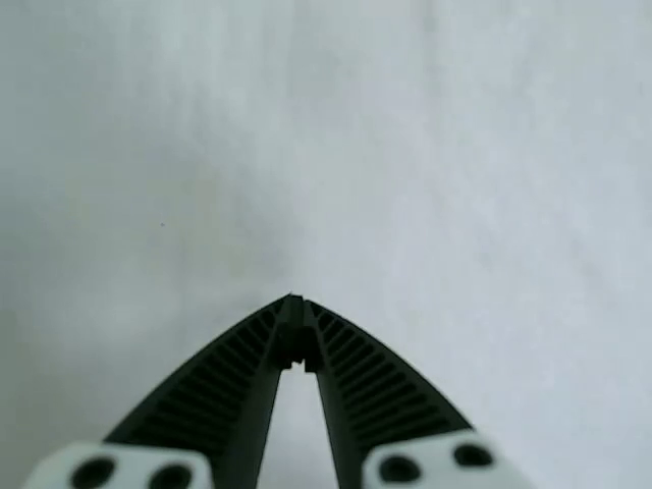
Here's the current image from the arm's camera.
Query: Straight-line distance, the surface at (542, 207) to the surface at (331, 404) (mm)?
Result: That's roughly 81mm.
Query: Tell me the distance from the camera to the surface at (253, 256). Give it in mm.
Result: About 136mm.
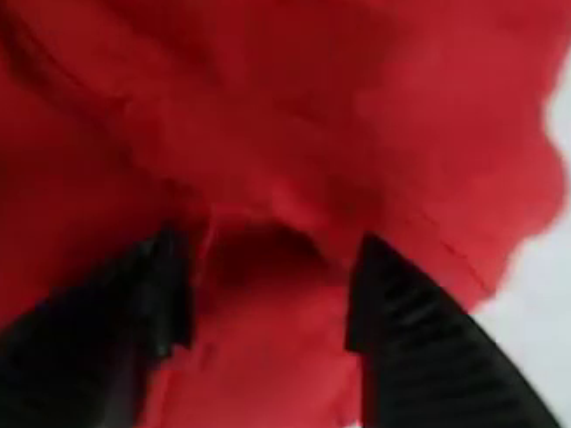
Query: Straight-line distance, the surface at (30, 215) to the surface at (440, 379) (mm)?
Result: That's roughly 77mm.
Query: Tell me the distance from the camera to the surface at (440, 379). Give it in mm.
Result: About 99mm.
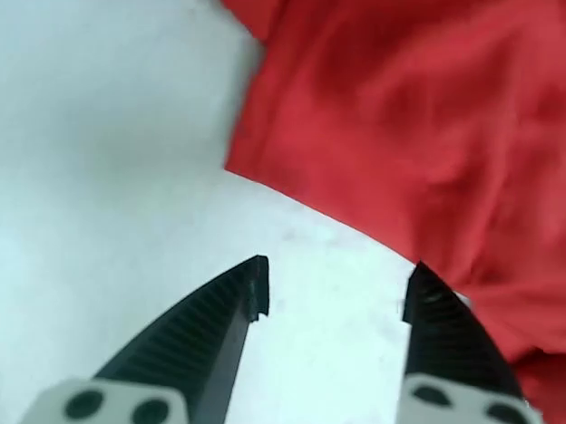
Query: Straight-line distance, the surface at (108, 95) to the surface at (287, 288) (mm)?
Result: That's roughly 109mm.
Query: Tell me the distance from the camera to the surface at (208, 224). Give it in mm.
Result: About 176mm.
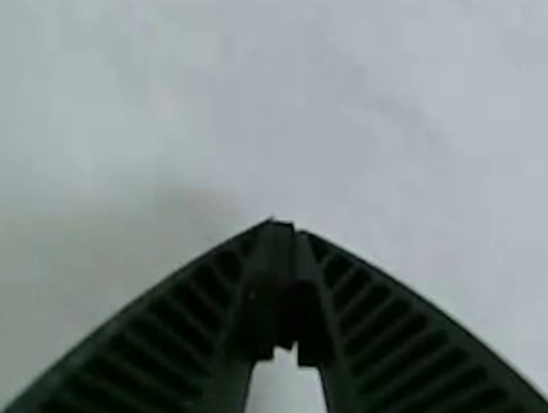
Query: Straight-line distance, the surface at (388, 234) to the surface at (432, 188) (mm)?
Result: That's roughly 10mm.
Query: Tell me the distance from the camera to the surface at (388, 234). Give it in mm.
Result: About 140mm.
